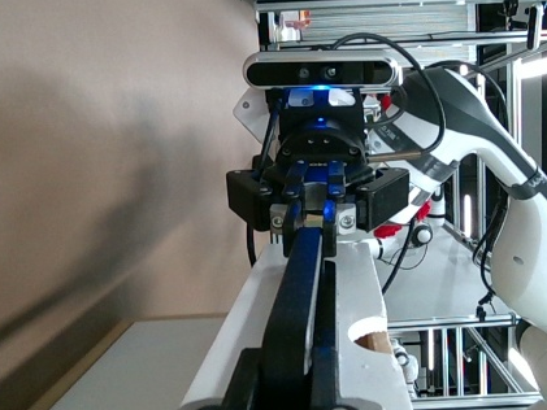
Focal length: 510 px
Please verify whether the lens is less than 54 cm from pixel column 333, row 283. Yes
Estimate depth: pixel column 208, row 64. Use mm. Roughly 779 mm.
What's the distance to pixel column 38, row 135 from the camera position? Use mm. The camera is 316 mm from pixel column 38, row 135.
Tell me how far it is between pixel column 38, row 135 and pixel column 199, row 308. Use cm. Around 40.1 cm.
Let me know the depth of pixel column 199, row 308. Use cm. The depth is 67.4 cm.
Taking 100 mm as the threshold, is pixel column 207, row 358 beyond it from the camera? Yes
